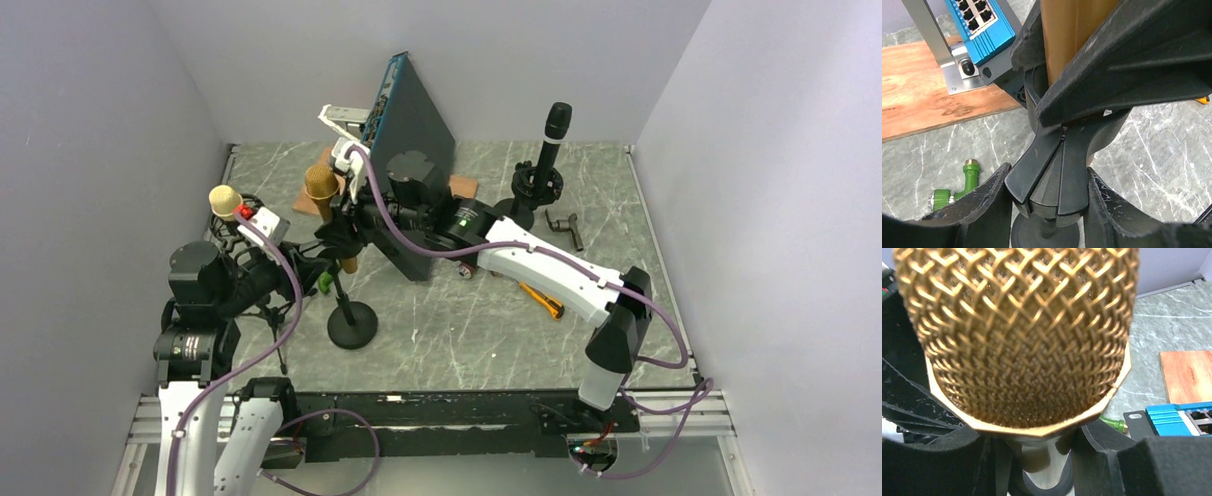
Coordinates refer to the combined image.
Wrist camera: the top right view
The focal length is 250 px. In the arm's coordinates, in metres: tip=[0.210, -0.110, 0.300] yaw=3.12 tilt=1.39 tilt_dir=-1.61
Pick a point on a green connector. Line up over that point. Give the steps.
Green connector: pixel (968, 177)
Where the gripper would land: (1052, 171)
Offset right in the image ≈ -0.123 m
Offset up in the image ≈ 0.090 m (measured parallel to the ground, though from here the point appears below the landing spot)
Image right, in the arm's axes = (cos(yaw), sin(yaw)) = (cos(3.12), sin(3.12)) = (-1.000, 0.022)
Image up, in the arm's axes = (-sin(yaw), cos(yaw)) = (-0.022, -1.000)
Move = offset right × image right + offset up × image up = -0.123 × (-1.000, 0.022) + 0.090 × (-0.022, -1.000) = (0.121, -0.093) m
New position = tip + move = (0.210, -0.110) + (0.121, -0.093) = (0.331, -0.203) m
Distance to move = √(0.121² + (-0.093)²) = 0.153 m
Lined up to begin with (within 0.02 m)? 0.153 ≥ 0.02, so no
